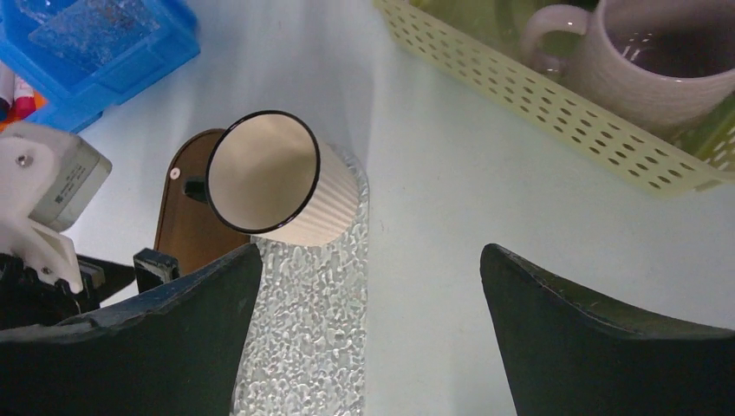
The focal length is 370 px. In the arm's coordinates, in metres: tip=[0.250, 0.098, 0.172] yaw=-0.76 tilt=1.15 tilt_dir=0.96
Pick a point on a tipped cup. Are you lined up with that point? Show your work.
Tipped cup: at (277, 186)
Spot straight below the gripper: (435, 277)
Error right in the image: about -0.126 m
Error up in the image: about 0.076 m
Image right, in the arm's axes = (cos(yaw), sin(yaw)) = (cos(-0.76), sin(-0.76)) = (0.725, -0.689)
Image up, in the arm's axes = (-sin(yaw), cos(yaw)) = (0.689, 0.725)
Move = error right * image right + error up * image up = -0.126 * (0.725, -0.689) + 0.076 * (0.689, 0.725) = (-0.039, 0.142) m
Target = tip + move = (0.250, 0.098) + (-0.039, 0.142) = (0.211, 0.240) m
Distance to move = sqrt((-0.039)^2 + 0.142^2) = 0.147 m
Lined up (within 0.02 m)? 0.147 >= 0.02, so no
